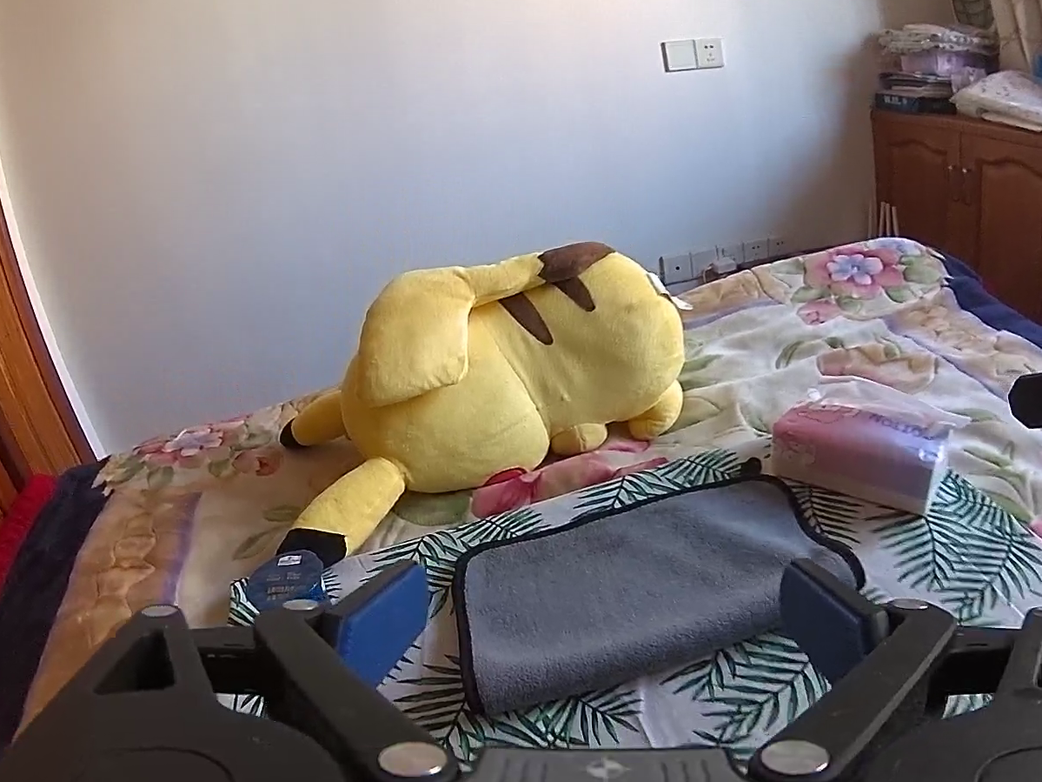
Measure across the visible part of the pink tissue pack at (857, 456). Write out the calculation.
Physical size ≈ 8.6 cm
Endpoints: (847, 495), (873, 402)
Apparent size = √((873 - 847)² + (495 - 402)²) = 97 px
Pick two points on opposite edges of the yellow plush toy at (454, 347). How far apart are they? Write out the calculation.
Physical size ≈ 22.7 cm
Endpoints: (425, 270), (501, 471)
Apparent size = √((501 - 425)² + (471 - 270)²) = 215 px
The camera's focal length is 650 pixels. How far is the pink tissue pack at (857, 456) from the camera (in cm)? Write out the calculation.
Distance = focal length × physical size / apparent size = 650 × 8.6 / 97 = 57.6 cm
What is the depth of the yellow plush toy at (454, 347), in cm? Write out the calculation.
Distance = focal length × physical size / apparent size = 650 × 22.7 / 215 = 68.6 cm
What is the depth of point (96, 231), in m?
1.252
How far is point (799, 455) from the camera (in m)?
0.571
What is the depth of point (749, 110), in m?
1.645
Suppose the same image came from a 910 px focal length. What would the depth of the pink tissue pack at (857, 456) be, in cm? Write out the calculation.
Distance = focal length × physical size / apparent size = 910 × 8.6 / 97 = 80.7 cm
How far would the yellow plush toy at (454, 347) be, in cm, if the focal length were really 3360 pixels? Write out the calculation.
Distance = focal length × physical size / apparent size = 3360 × 22.7 / 215 = 354.8 cm
